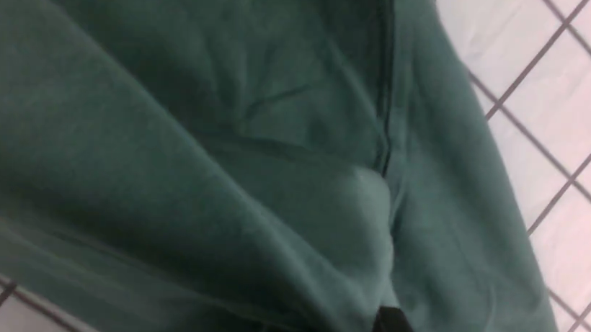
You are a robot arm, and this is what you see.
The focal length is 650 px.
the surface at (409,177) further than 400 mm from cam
No.
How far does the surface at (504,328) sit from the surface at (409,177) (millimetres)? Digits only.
79
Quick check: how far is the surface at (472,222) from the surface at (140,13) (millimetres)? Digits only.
144
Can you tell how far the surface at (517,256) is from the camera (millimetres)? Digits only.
260
